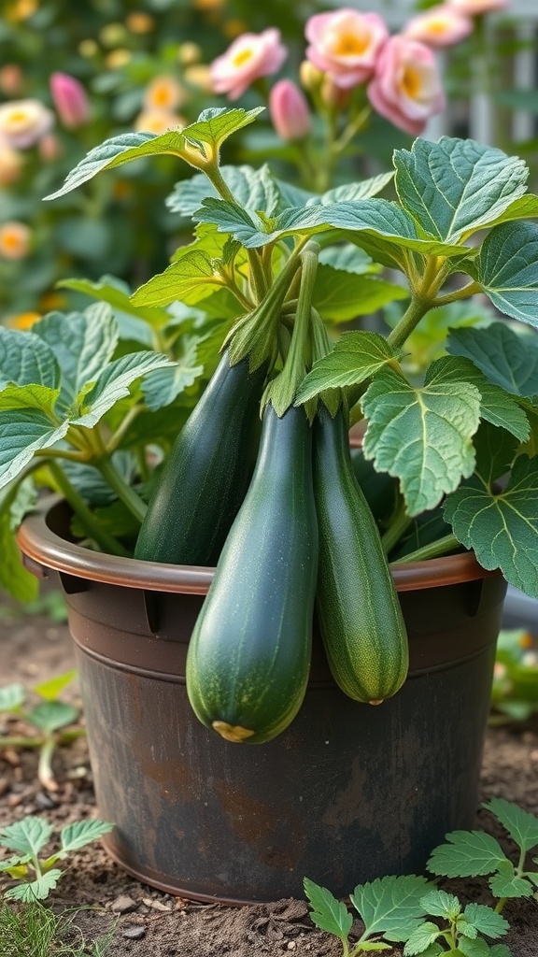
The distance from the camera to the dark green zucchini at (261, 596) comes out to 1122 millimetres.
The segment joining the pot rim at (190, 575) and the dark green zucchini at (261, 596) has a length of 92 millimetres.
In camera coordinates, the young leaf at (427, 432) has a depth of 1142 millimetres.
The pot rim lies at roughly 1197 millimetres from the camera.
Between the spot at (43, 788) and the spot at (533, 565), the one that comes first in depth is the spot at (533, 565).
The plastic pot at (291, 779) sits 1244 millimetres from the camera.
